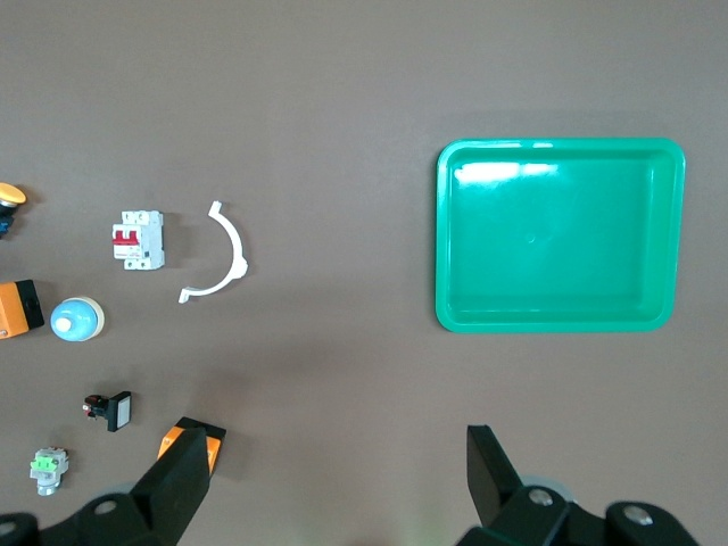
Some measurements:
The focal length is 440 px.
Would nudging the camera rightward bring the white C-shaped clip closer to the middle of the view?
no
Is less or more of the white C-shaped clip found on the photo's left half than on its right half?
more
